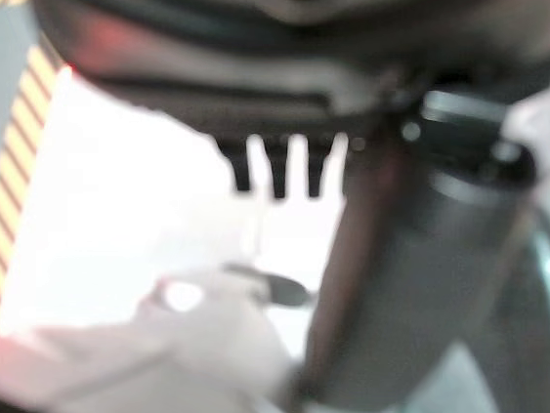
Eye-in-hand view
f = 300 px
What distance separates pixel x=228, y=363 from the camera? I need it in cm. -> 9.0 centimeters
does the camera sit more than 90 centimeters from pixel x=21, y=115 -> no
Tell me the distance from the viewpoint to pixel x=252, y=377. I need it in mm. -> 87 millimeters
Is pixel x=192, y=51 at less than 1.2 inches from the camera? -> no
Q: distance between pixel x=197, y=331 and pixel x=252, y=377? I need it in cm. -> 2.7 centimeters
